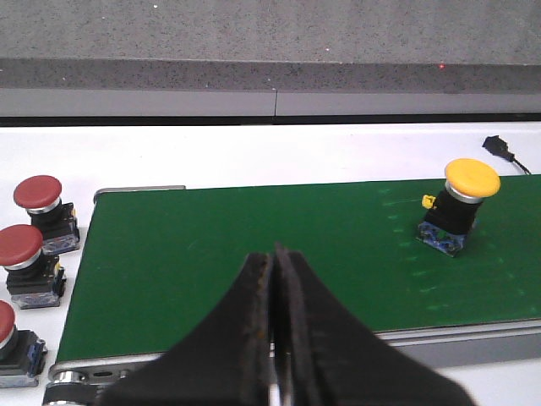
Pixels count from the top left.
Input: Could you estimate how far the yellow button @ <461, 208> is from the camera, in mm? Digits only.
Output: 318
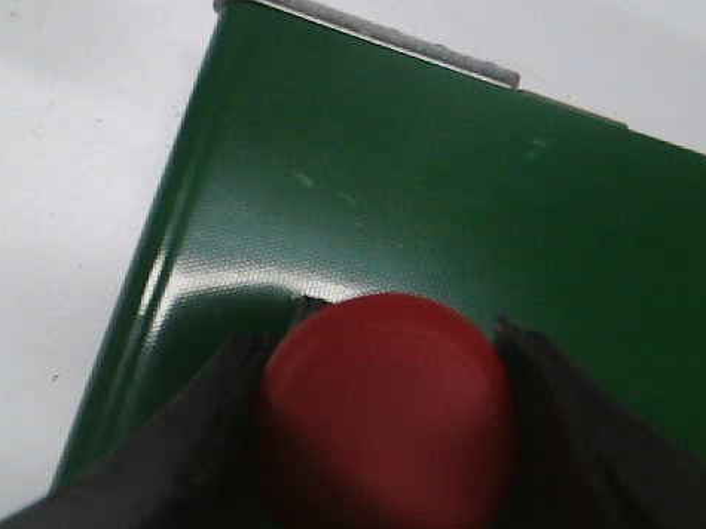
Input: Could you estimate how far the red button @ <387, 428> is from the camera, in mm? Digits only.
Output: 106
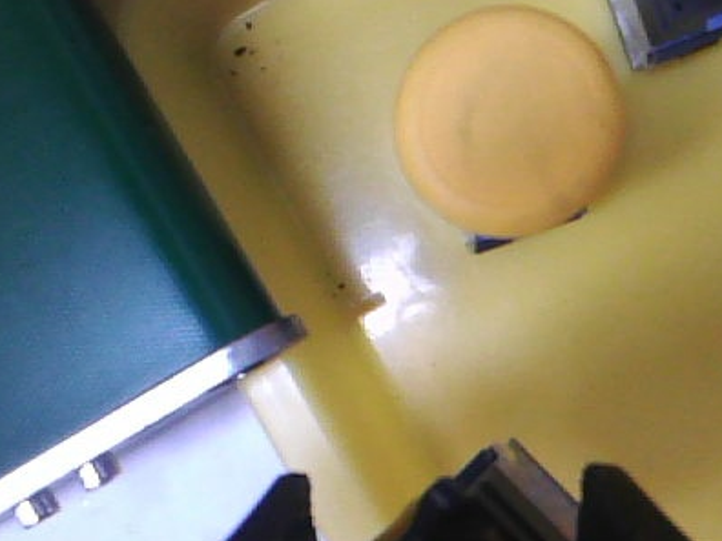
Input: Could you estimate how far point <476, 15> is from the camera, in mm? Digits only.
Output: 151
